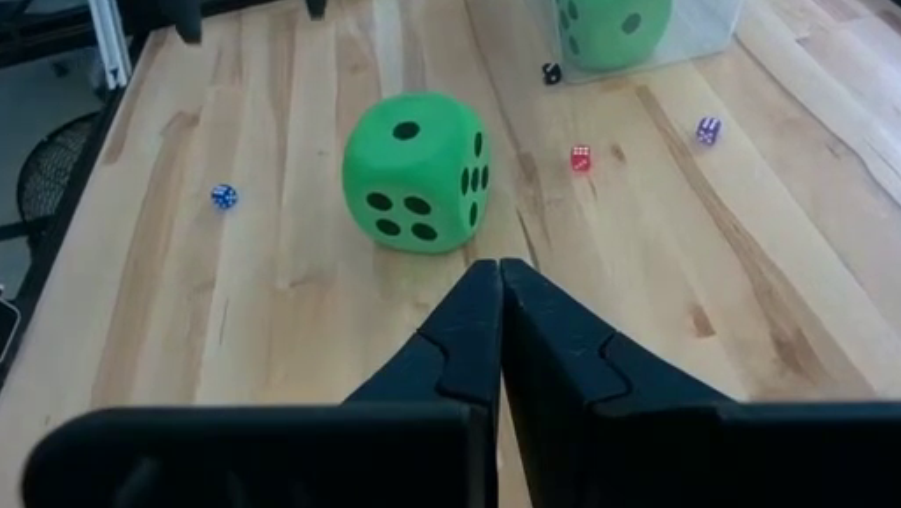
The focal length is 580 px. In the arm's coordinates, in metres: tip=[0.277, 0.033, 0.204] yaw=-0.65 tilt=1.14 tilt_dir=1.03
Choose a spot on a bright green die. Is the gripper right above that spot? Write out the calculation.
Bright green die: at (418, 153)
Going straight down, the gripper lands: below the image
Offset right in the image ≈ -0.062 m
Offset up in the image ≈ 0.191 m
Image right, in the arm's axes = (cos(yaw), sin(yaw)) = (cos(-0.65), sin(-0.65)) = (0.796, -0.605)
Image up, in the arm's axes = (-sin(yaw), cos(yaw)) = (0.605, 0.796)
Move = offset right × image right + offset up × image up = -0.062 × (0.796, -0.605) + 0.191 × (0.605, 0.796) = (0.066, 0.190) m
Target = tip + move = (0.277, 0.033) + (0.066, 0.190) = (0.343, 0.223) m
Length of the move = √(0.066² + 0.190²) = 0.201 m
Lined up (within 0.02 m)? 0.201 ≥ 0.02, so no
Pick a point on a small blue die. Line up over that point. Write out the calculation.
Small blue die: at (223, 195)
Going straight down, the gripper lands: below the image
Offset right in the image ≈ -0.242 m
Offset up in the image ≈ 0.248 m
Image right, in the arm's axes = (cos(yaw), sin(yaw)) = (cos(-0.65), sin(-0.65)) = (0.796, -0.605)
Image up, in the arm's axes = (-sin(yaw), cos(yaw)) = (0.605, 0.796)
Move = offset right × image right + offset up × image up = -0.242 × (0.796, -0.605) + 0.248 × (0.605, 0.796) = (-0.043, 0.344) m
Target = tip + move = (0.277, 0.033) + (-0.043, 0.344) = (0.234, 0.377) m
Length of the move = √((-0.043)² + 0.344²) = 0.347 m
Already lined up (within 0.02 m)? 0.347 ≥ 0.02, so no
